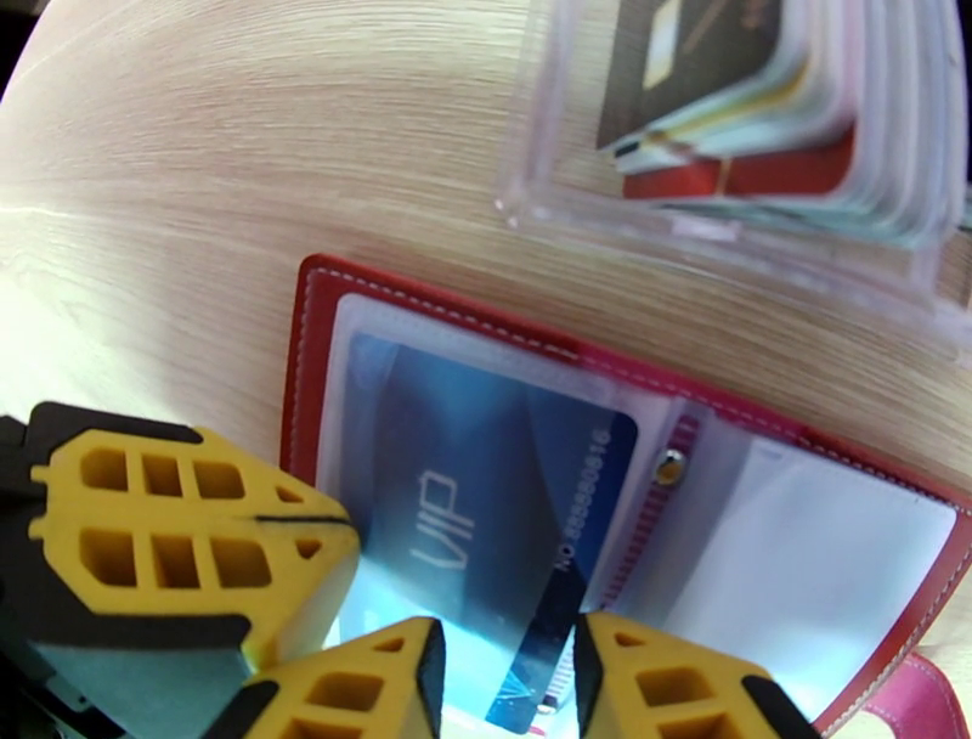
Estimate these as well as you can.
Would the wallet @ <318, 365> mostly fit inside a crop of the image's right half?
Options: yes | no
no
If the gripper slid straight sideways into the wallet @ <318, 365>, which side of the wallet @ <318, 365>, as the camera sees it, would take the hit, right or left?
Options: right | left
right
